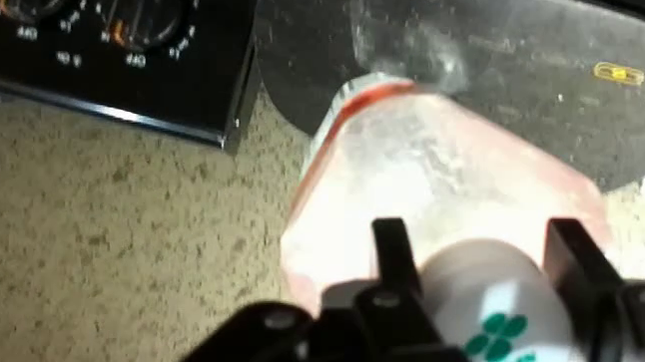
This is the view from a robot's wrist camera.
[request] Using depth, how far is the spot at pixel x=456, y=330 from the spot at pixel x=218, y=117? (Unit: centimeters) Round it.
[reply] 34
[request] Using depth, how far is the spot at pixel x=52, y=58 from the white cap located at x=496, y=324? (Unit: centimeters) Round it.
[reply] 40
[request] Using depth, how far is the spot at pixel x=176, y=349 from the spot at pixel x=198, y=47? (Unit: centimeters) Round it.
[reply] 23
